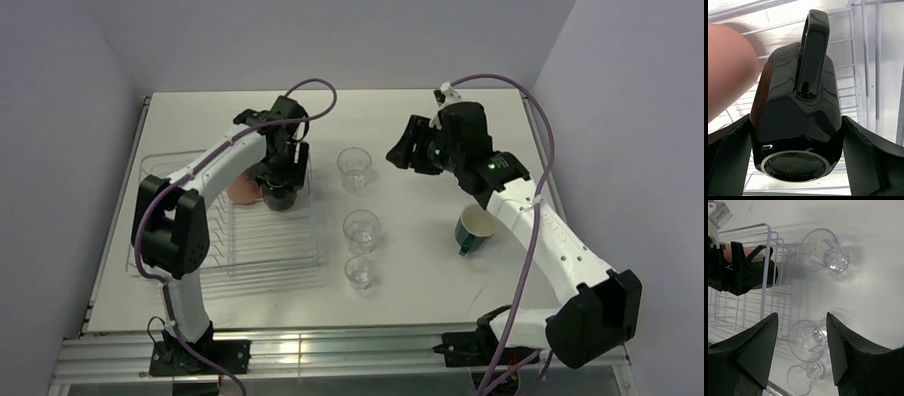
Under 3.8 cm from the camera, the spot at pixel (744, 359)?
No
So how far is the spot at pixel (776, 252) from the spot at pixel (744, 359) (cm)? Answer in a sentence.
That's roughly 38.4 cm.
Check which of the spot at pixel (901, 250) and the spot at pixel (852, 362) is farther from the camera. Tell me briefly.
The spot at pixel (901, 250).
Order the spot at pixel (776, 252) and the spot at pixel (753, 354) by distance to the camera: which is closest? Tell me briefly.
Looks like the spot at pixel (753, 354).
